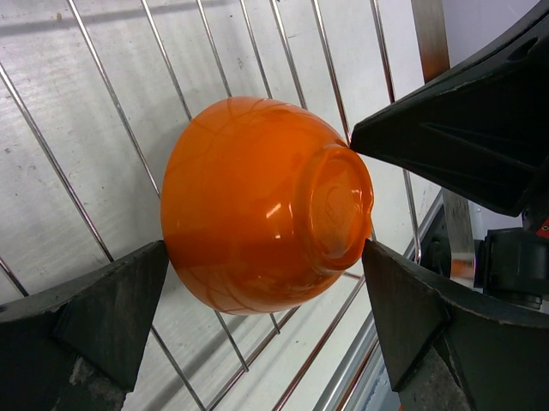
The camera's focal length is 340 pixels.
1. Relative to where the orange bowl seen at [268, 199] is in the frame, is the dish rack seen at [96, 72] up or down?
Up
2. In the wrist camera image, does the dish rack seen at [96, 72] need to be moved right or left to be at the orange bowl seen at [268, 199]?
Right
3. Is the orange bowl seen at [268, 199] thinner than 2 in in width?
No
